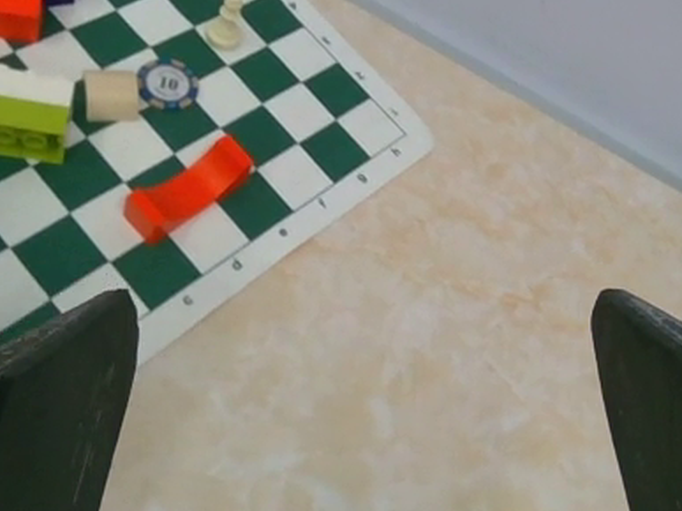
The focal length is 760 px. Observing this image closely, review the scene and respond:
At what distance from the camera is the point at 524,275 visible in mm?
525

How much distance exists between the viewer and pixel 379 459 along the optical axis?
1.435ft

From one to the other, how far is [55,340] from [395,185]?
1.378 feet

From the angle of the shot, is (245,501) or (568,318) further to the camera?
(568,318)

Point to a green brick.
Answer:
(6,111)

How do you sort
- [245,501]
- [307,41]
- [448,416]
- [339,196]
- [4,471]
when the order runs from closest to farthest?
[4,471]
[245,501]
[448,416]
[339,196]
[307,41]

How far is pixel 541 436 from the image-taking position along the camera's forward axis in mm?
476

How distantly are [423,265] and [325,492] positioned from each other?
159 millimetres

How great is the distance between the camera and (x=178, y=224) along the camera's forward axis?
451 millimetres

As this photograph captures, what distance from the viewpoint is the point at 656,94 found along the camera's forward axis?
588 mm

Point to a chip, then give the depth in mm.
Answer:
(168, 87), 493 mm

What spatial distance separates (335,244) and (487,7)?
24.2cm

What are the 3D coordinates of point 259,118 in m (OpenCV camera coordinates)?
(-0.053, -0.092, 0.509)

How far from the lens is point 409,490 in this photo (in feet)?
1.426

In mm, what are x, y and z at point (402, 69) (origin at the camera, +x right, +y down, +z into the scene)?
(48, -142, 572)

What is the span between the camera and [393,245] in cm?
50.1

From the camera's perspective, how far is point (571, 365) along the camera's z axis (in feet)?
1.660

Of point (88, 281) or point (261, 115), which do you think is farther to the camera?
point (261, 115)

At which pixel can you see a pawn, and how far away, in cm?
(226, 27), 51.8 cm

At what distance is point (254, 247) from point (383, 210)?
0.095 m
